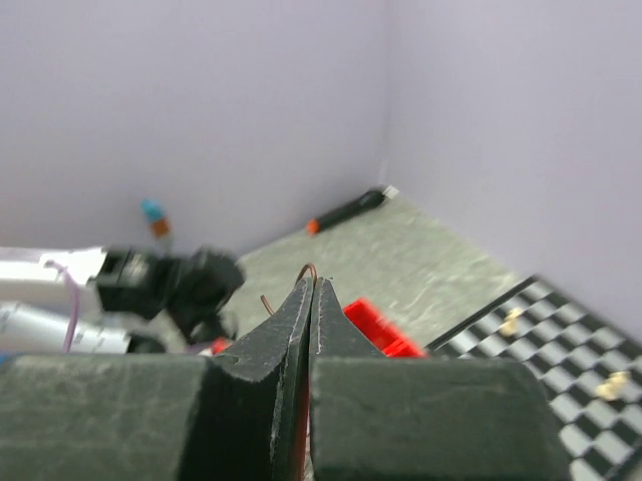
I'd like the distance from the camera to pixel (583, 387). Give it in metres. Answer: 0.641 metres
What depth would a depth sensor at the camera report for pixel (607, 138)? Give it in metres. Answer: 0.618 metres
Pixel (327, 101) — depth? Give it in metres. Answer: 0.923 metres
